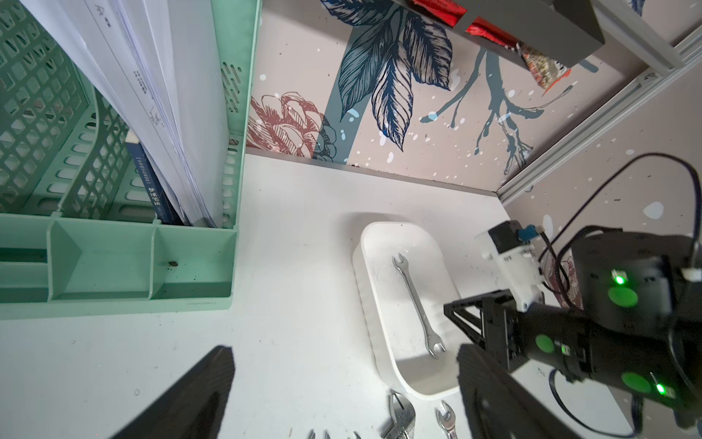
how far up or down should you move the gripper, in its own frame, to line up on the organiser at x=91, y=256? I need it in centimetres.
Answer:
It's 8.1 cm down in the gripper's frame.
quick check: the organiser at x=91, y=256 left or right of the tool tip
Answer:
That's left.
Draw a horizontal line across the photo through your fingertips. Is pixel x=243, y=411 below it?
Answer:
Yes.
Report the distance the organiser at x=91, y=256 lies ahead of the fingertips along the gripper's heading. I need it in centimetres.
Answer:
About 17.0 cm along the axis.
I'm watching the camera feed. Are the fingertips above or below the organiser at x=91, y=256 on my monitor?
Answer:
In the image, the fingertips are below the organiser at x=91, y=256.
